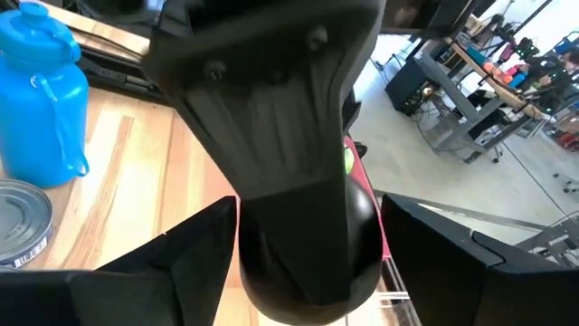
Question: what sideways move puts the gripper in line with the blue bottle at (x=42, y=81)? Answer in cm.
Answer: left by 21 centimeters

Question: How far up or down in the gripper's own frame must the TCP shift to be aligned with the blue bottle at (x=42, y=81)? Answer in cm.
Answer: up by 3 centimeters

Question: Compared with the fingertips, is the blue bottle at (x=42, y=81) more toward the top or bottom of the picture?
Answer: top

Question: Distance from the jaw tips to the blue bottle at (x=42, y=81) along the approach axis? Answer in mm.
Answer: around 153 millimeters

